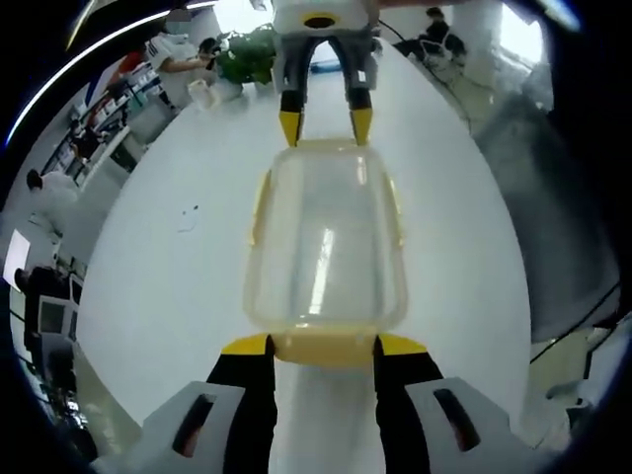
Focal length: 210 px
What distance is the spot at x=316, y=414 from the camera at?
17.9 centimetres.
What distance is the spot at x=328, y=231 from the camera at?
21.9 centimetres.
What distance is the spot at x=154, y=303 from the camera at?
27.8 centimetres.
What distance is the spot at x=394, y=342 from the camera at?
9.1 centimetres.
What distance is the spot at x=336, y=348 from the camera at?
10.7 centimetres.
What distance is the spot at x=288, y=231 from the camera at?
22.4 centimetres.
